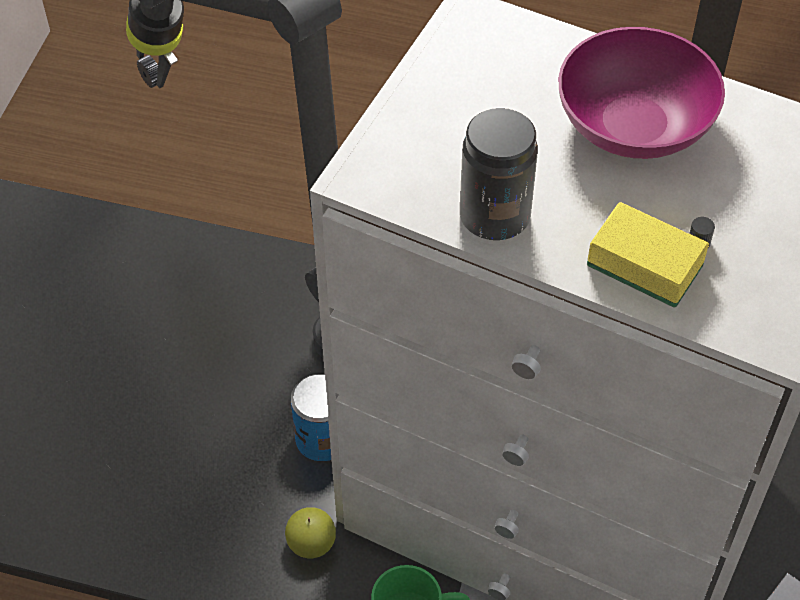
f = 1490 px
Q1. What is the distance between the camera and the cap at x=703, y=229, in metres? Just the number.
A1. 1.34

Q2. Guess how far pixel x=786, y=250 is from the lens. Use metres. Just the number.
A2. 1.36

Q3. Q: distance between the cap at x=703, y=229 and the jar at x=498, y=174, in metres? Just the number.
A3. 0.20

